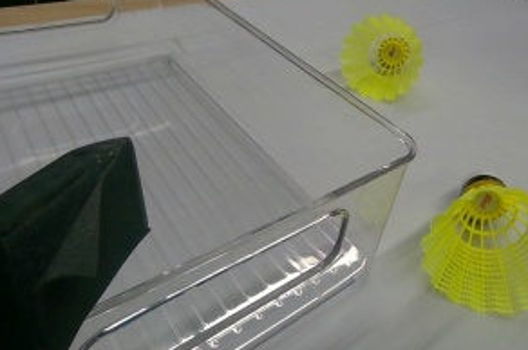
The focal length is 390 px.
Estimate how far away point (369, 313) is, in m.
0.177
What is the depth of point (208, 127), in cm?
26.4
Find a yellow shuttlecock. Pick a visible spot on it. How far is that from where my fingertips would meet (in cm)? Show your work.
Where the fingertips would meet: at (337, 160), depth ≈ 10.8 cm
Yellow shuttlecock: at (382, 60), depth ≈ 31.1 cm
Forward = object depth - fingertip depth = 31.1 - 10.8 = 20.3 cm
Right of the fingertips ≈ 4.4 cm
Down from the fingertips ≈ -8.8 cm
Total distance = √(forward² + right² + down²) = √(20.3² + 4.4² + (-8.8)²) = 22.6 cm
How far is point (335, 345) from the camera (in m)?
0.164
